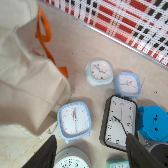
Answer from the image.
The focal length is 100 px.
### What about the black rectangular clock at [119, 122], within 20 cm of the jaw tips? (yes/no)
no

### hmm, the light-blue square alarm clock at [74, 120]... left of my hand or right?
left

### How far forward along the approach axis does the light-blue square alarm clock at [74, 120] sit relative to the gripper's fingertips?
~5.8 in

